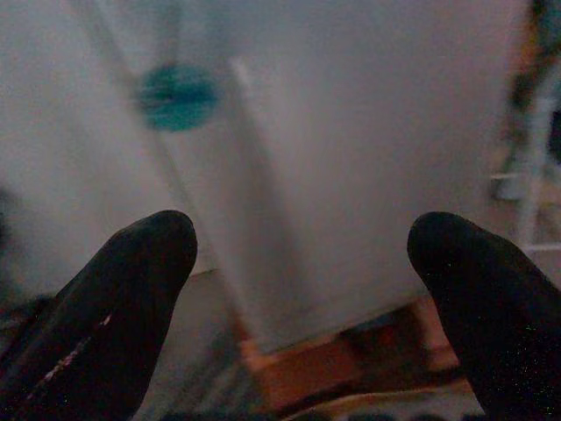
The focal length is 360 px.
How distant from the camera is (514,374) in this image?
65 mm

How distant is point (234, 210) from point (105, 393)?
0.395 meters

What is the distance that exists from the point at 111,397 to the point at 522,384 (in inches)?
2.88

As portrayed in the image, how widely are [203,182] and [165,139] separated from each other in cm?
6.8

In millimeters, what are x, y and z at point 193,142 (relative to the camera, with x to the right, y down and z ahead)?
(-98, -74, 391)

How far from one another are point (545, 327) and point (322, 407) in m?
0.740

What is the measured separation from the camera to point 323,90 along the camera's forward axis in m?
0.401

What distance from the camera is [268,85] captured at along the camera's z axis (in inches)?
14.96

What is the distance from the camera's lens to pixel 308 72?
38.5 centimetres

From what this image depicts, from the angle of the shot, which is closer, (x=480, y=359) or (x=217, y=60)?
(x=480, y=359)

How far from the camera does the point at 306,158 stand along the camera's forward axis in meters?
0.443

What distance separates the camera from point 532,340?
60 millimetres

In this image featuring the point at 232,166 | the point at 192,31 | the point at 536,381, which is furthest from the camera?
the point at 232,166

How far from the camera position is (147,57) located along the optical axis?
1.092 feet

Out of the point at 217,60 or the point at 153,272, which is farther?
the point at 217,60

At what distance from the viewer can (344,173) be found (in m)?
0.473

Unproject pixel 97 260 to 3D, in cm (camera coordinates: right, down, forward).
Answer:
(-3.8, 1.0, 7.2)

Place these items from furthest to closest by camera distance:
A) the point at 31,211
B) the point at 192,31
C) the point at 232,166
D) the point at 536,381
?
the point at 31,211, the point at 232,166, the point at 192,31, the point at 536,381

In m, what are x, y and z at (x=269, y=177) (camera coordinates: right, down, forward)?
(-0.017, -0.041, 0.443)

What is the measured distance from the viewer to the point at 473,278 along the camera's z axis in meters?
0.077
